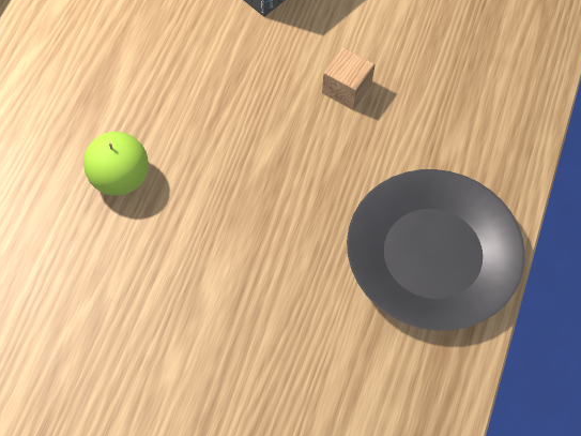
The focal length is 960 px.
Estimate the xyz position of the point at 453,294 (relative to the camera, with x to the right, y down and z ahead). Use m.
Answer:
(0.153, 0.071, 0.903)

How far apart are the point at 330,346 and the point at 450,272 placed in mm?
137

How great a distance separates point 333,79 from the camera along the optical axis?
97.1 cm

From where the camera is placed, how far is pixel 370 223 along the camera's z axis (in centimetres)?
92.5

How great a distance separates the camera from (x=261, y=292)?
0.904 m

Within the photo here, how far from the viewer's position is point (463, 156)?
0.973 m

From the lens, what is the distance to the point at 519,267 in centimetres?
90.1

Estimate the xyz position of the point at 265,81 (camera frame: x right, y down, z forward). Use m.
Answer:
(-0.026, -0.143, 1.010)

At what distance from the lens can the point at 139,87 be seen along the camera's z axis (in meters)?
1.005

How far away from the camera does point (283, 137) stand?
0.980m

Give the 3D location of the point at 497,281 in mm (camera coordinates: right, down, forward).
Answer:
(193, 59, 901)

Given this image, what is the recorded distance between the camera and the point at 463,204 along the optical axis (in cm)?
93.9

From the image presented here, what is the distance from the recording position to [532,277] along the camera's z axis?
1.642 m
